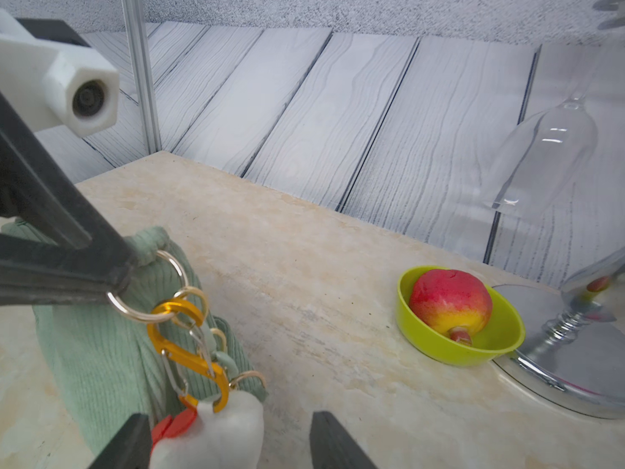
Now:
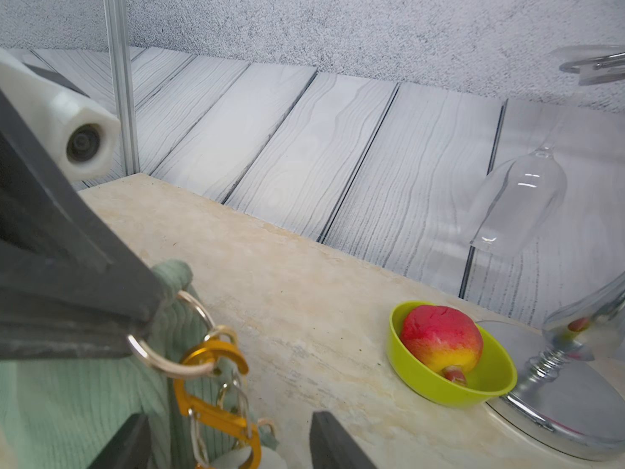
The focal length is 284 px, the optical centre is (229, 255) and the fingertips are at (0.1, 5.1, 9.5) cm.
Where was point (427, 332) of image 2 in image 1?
[433, 295]
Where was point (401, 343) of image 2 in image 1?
[407, 306]
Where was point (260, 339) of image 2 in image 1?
[272, 304]
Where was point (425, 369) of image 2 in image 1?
[429, 329]
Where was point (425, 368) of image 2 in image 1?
[429, 329]
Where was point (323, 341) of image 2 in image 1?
[333, 306]
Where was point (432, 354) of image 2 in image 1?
[437, 316]
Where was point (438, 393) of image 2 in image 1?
[443, 353]
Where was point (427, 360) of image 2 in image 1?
[433, 322]
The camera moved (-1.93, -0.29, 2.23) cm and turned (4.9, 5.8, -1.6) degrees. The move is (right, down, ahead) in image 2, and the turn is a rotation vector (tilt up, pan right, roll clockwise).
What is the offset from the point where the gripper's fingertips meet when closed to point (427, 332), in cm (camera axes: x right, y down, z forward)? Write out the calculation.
Match in image 1: (433, 295)
Lens distortion: small
With the camera's turn undone = (433, 295) rotated by (-4.9, -5.8, 1.6) degrees = (394, 322)
Parallax in x = 394 − 427 = -33 px
Pixels from centre = 394 − 229 = 165 px
Depth = (focal length × move right − pixels from centre × move ahead) ÷ parallax = (284 × (-1.93) − 165 × 2.23) ÷ (-33) = (-548.12 − 367.95) ÷ (-33) = -916.07 ÷ (-33) = 27.8 cm
Right of the camera ≈ 19.4 cm
Down from the camera ≈ 7.0 cm
From the fingertips = (right, down, depth) − fingertips = (19.4, 7.0, 27.8) − (0.1, 5.1, 9.5) = (19.3, 1.9, 18.3) cm
Between the fingers? no
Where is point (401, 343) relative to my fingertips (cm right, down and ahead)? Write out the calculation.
Match in image 1: (407, 306)
Lens distortion: small
With the camera's turn undone = (407, 306) rotated by (-4.9, -5.8, 1.6) degrees = (370, 332)
Parallax in x = 370 − 401 = -31 px
Pixels from centre = 370 − 229 = 141 px
Depth = (focal length × move right − pixels from centre × move ahead) ÷ parallax = (284 × (-1.93) − 141 × 2.23) ÷ (-31) = (-548.12 − 314.43) ÷ (-31) = -862.55 ÷ (-31) = 27.8 cm
Right of the camera ≈ 16.9 cm
Down from the camera ≈ 8.0 cm
From the fingertips = (right, down, depth) − fingertips = (16.9, 8.0, 27.8) − (0.1, 5.1, 9.5) = (16.8, 2.9, 18.3) cm
Between the fingers? no
